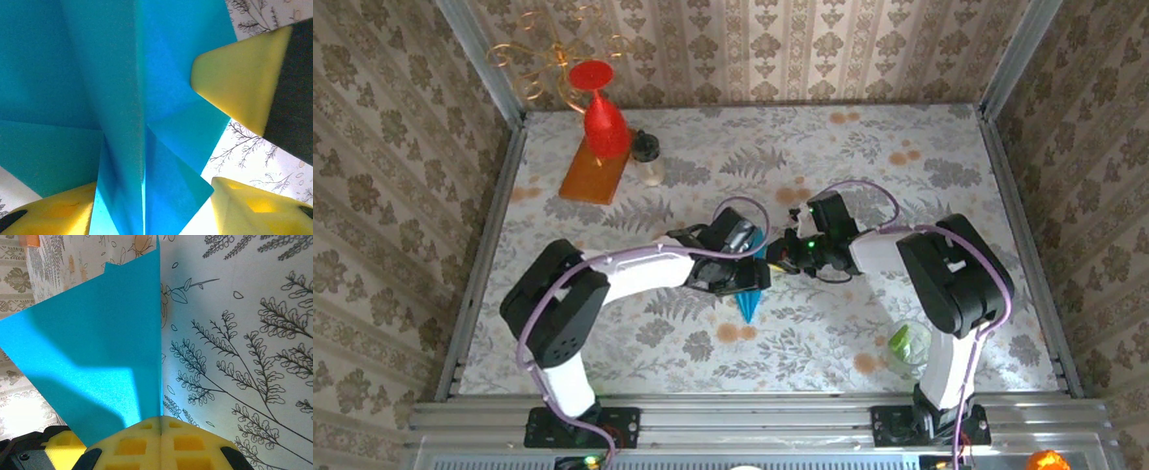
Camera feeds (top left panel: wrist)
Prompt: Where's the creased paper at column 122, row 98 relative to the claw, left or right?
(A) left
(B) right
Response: (A)

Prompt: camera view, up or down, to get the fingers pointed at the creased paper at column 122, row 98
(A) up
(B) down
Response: (A)

